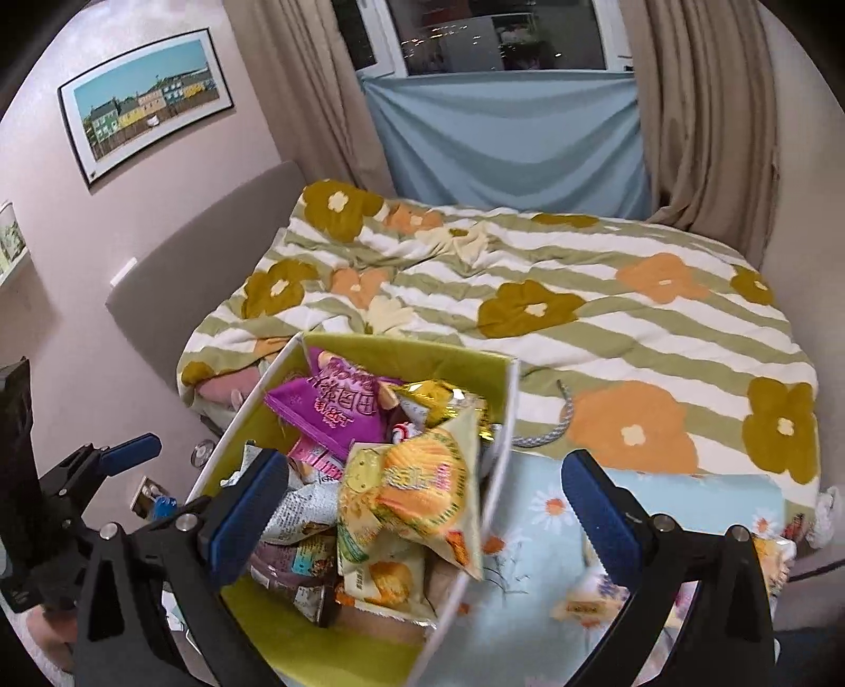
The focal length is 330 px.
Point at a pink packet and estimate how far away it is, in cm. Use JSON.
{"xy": [332, 406], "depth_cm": 27.8}
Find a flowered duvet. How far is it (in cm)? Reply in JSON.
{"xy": [676, 356], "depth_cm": 54.7}
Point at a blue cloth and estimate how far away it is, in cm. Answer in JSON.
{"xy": [553, 141], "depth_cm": 101.4}
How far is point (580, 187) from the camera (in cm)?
111.6
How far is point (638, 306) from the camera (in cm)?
63.5
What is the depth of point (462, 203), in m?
1.392
